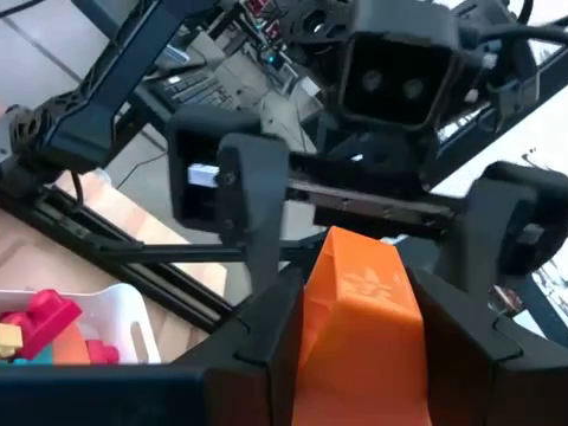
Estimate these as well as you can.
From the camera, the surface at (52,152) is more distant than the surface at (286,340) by 39.3cm.
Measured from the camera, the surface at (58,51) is 266.0cm away.
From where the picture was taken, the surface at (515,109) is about 22.4cm away.
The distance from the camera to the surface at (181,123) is 16.2cm.
